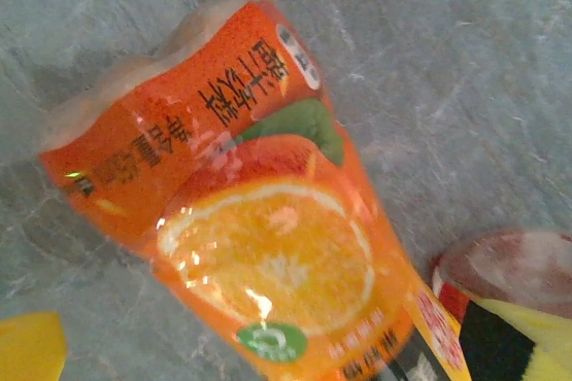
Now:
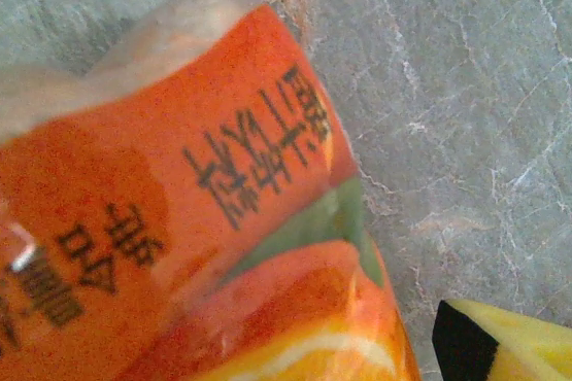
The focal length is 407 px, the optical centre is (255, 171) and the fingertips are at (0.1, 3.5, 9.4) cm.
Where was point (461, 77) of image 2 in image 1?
[384, 39]
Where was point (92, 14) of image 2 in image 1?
[126, 7]
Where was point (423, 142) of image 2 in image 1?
[362, 87]
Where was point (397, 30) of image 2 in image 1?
[334, 7]
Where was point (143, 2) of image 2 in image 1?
out of view
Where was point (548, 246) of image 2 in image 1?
[466, 165]
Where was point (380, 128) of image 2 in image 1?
[330, 78]
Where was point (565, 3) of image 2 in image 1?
out of view
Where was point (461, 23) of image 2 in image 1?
[379, 0]
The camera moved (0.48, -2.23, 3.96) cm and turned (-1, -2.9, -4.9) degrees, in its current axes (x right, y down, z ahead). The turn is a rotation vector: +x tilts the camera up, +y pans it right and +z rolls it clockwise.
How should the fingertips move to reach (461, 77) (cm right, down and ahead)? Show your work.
In image 1: (384, 39)
Lens distortion: small
Corrected for the turn = (384, 39) rotated by (1, 2.9, 4.9) degrees = (419, 41)
Parallax in x = 419 - 461 = -42 px
Pixels from centre = 419 - 255 = 164 px
Depth = (focal length × move right - pixels from centre × move ahead) / parallax = (407 × 0.48 - 164 × 3.96) / (-42) = (195.36 - 649.44) / (-42) = -454.08 / (-42) = 10.8 cm
Right of the camera = (x - centre x) × depth / focal length = (461 - 255) × 10.8 / 407 = 5.5 cm
Down from the camera = (y - centre y) × depth / focal length = (77 - 171) × 10.8 / 407 = -2.5 cm
Offset = (right, down, depth) - fingertips = (5.5, -2.5, 10.8) - (0.1, 3.5, 9.4) = (5.4, -6.0, 1.4) cm
Is that point where the fingertips would close? no
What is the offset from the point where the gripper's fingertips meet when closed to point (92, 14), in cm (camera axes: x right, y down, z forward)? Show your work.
In image 1: (126, 7)
Lens distortion: small
Corrected for the turn = (126, 7) rotated by (1, 2.9, 4.9) degrees = (162, -8)
Parallax in x = 162 - 92 = 70 px
Pixels from centre = 162 - 255 = -93 px
Depth = (focal length × move right - pixels from centre × move ahead) / parallax = (407 × 0.48 - (-93) × 3.96) / 70 = (195.36 - (-368.28)) / 70 = 563.64 / 70 = 8.1 cm
Right of the camera = (x - centre x) × depth / focal length = (92 - 255) × 8.1 / 407 = -3.2 cm
Down from the camera = (y - centre y) × depth / focal length = (14 - 171) × 8.1 / 407 = -3.1 cm
Offset = (right, down, depth) - fingertips = (-3.2, -3.1, 8.1) - (0.1, 3.5, 9.4) = (-3.3, -6.6, -1.3) cm
Is that point where the fingertips would close? no
